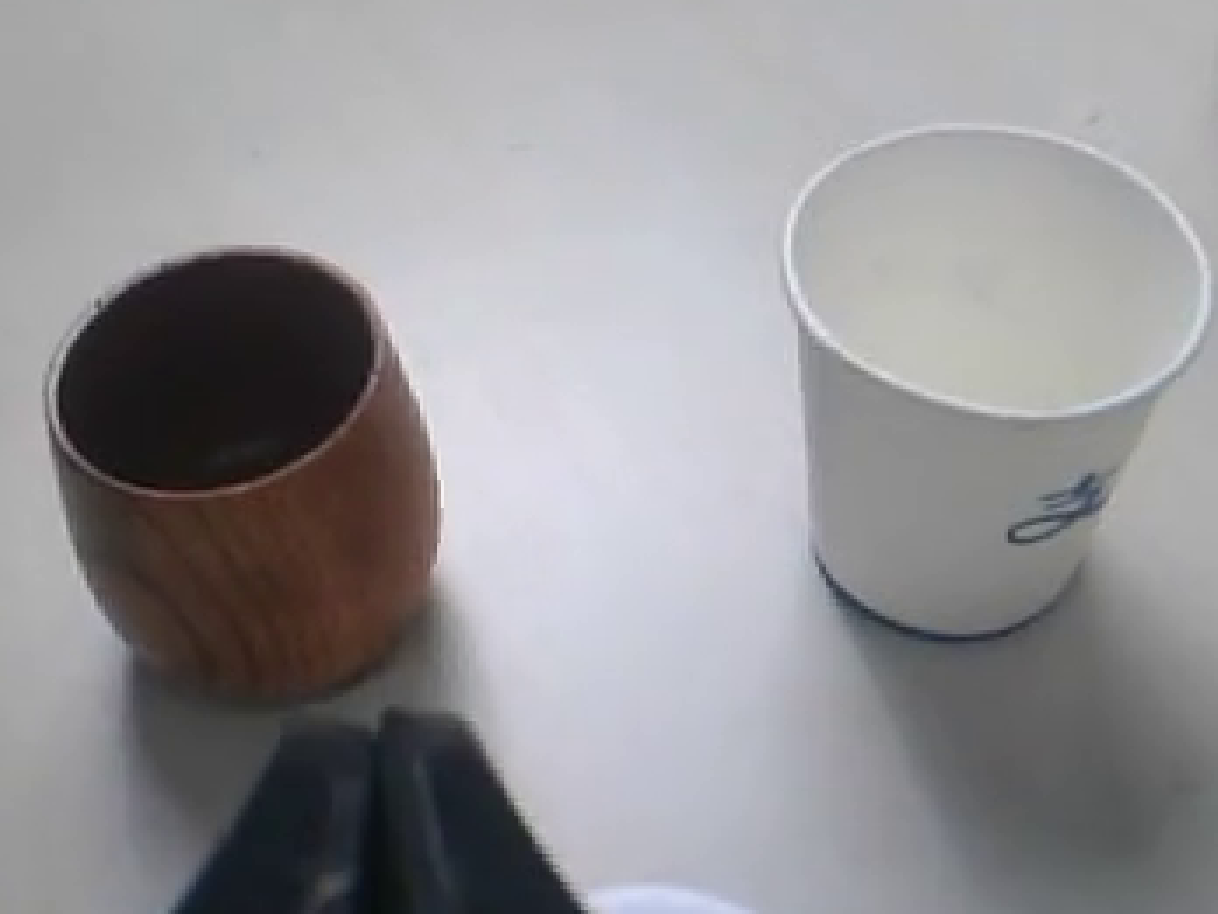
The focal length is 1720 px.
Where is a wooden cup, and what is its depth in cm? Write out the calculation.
Position in the image: (201, 348)
Endpoints: (191, 257), (301, 695)
Apparent size = √((301 − 191)² + (695 − 257)²) = 452 px
Actual size ≈ 9.1 cm
Depth = focal length × actual size / apparent size = 1720 × 9.1 / 452 = 34.6 cm
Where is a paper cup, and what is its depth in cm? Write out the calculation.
Position in the image: (995, 285)
Endpoints: (997, 127), (997, 632)
Apparent size = 632 − 127 = 505 px
Actual size ≈ 10.0 cm
Depth = focal length × actual size / apparent size = 1720 × 10.0 / 505 = 34.1 cm
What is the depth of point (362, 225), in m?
0.470
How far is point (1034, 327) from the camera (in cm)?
35.6
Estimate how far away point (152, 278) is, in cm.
35.0
